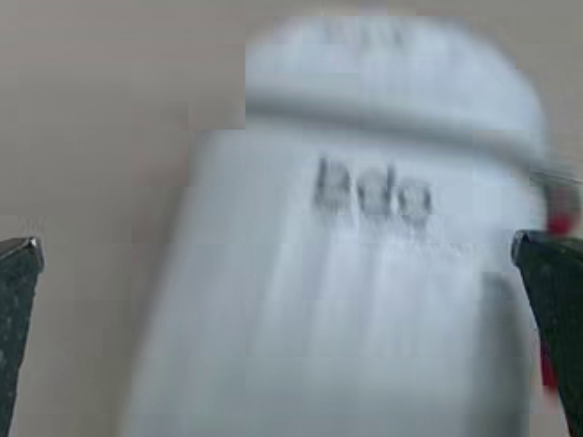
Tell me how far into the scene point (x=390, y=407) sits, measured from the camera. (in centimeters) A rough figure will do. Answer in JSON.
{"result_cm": 9}
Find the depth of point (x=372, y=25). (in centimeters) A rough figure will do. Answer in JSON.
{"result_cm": 13}
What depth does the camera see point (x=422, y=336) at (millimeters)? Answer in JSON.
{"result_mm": 99}
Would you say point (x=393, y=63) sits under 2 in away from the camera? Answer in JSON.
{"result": false}
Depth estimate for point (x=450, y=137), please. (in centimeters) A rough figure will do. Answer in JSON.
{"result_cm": 12}
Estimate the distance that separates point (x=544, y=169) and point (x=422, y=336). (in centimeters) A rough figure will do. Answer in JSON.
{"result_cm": 4}
